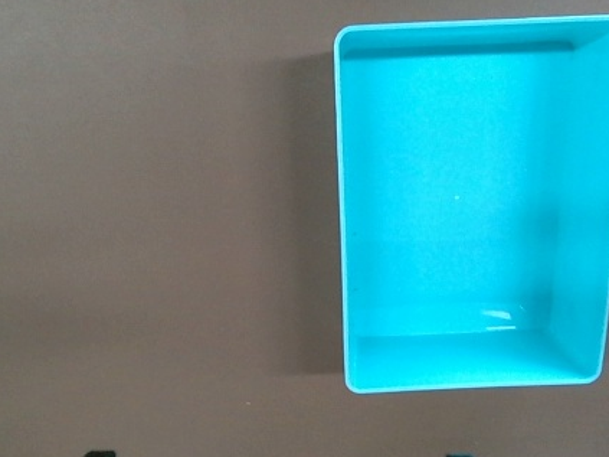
Operator: Estimate, in the real 3D scene, the distance from pixel (465, 300) to pixel (451, 414).
Options: 8.5 centimeters | 14.0 centimeters
Robot: 14.0 centimeters
Operator: How far is pixel (517, 397) away from pixel (583, 28)?
Options: 83.5 centimeters | 39.0 centimeters
Robot: 39.0 centimeters
Operator: I need to know: is pixel (451, 414) nearer the camera than pixel (583, 28) is?
Options: No | Yes
Robot: No
Operator: Pixel (19, 447) — depth?
Options: 65.1 centimeters | 33.4 centimeters | 17.1 centimeters
Robot: 65.1 centimeters
Operator: How far is pixel (19, 447) to pixel (228, 240)?
Options: 57.6 centimeters | 36.5 centimeters | 14.6 centimeters | 23.1 centimeters
Robot: 36.5 centimeters
Operator: camera to pixel (465, 300) distance pls
Options: 59.3 centimeters | 27.6 centimeters
Robot: 59.3 centimeters
Operator: How far into the scene is pixel (46, 440), counting from the camera?
Options: 142.3 centimeters | 64.7 centimeters
Robot: 64.7 centimeters
Operator: What depth would a depth sensor at the camera report for pixel (517, 397)?
Options: 226.8 centimeters | 434.9 centimeters | 118.3 centimeters | 61.7 centimeters
Robot: 61.7 centimeters
